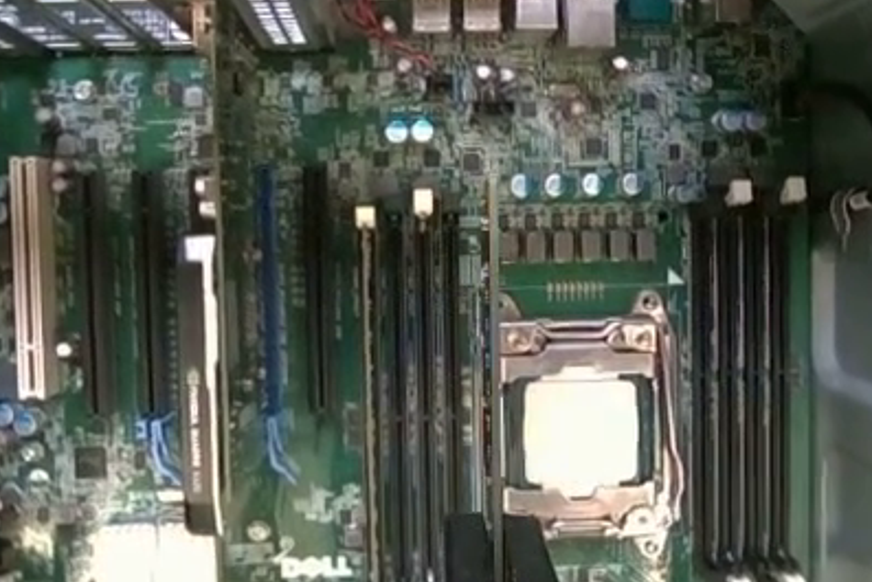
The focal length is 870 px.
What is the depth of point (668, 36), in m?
0.324
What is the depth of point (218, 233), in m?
0.249
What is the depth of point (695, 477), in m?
0.329
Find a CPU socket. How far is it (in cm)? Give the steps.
Position in the image: (587, 396)
Opposite edges: (584, 322), (593, 534)
Apparent span = sqrt((593 - 584)**2 + (534 - 322)**2) = 212 px
Actual span ~ 8.1 cm
Distance from the camera = focal length * actual span / apparent span = 870 * 8.1 / 212 = 33.2 cm
